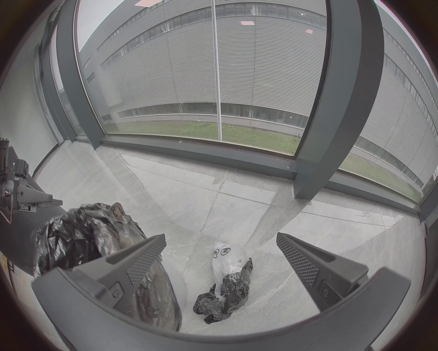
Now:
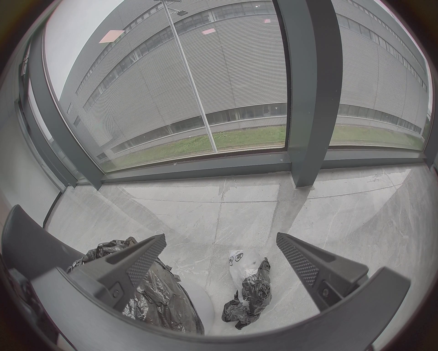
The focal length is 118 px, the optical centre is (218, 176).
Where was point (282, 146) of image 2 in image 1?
[292, 154]
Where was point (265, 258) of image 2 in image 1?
[250, 259]
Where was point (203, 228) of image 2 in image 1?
[194, 213]
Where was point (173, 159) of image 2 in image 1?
[179, 136]
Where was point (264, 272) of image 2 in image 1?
[247, 272]
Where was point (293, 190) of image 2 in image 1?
[291, 200]
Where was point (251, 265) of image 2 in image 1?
[236, 262]
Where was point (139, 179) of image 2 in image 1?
[139, 148]
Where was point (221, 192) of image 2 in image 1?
[220, 182]
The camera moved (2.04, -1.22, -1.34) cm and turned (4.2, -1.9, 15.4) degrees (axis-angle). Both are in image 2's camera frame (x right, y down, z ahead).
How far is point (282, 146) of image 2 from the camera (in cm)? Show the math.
In image 1: (292, 154)
Lens distortion: too large to triangulate
Depth by eye ≈ 42.6 cm
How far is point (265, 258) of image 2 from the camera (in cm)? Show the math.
In image 1: (250, 259)
Lens distortion: too large to triangulate
Depth by eye ≈ 22.9 cm
